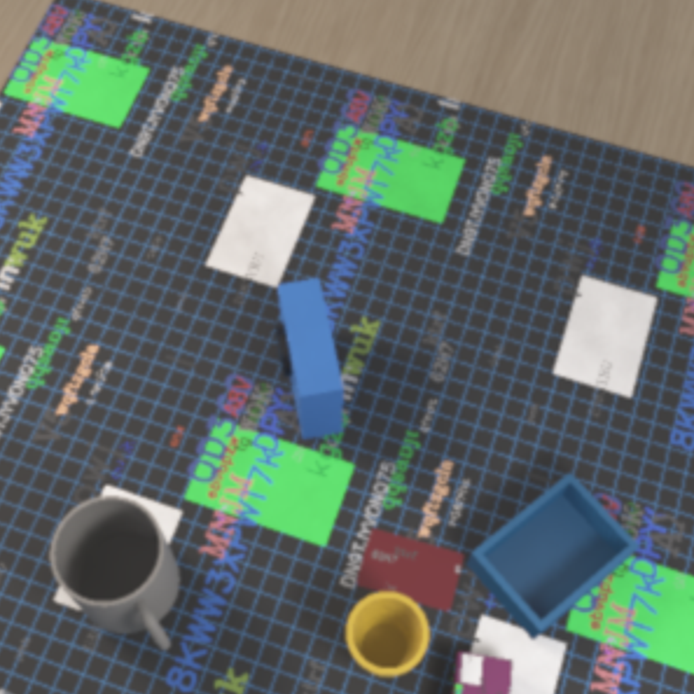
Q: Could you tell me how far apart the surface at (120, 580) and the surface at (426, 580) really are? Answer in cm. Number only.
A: 27
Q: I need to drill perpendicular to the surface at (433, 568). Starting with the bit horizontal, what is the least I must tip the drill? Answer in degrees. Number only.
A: 90
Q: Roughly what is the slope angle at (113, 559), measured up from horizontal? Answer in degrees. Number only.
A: 0
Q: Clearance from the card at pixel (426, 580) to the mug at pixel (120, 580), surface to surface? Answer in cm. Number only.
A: 16
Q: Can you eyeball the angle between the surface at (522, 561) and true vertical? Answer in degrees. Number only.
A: 90
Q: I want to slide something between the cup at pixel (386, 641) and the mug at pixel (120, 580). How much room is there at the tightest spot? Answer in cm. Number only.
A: 14
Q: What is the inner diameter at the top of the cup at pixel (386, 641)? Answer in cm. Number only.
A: 6
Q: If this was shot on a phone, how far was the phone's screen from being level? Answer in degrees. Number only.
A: 26
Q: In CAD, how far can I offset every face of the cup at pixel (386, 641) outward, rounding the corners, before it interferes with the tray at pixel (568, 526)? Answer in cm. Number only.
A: 7
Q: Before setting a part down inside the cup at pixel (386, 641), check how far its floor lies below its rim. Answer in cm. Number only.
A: 6
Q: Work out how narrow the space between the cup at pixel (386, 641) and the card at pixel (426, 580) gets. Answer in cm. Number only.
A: 2
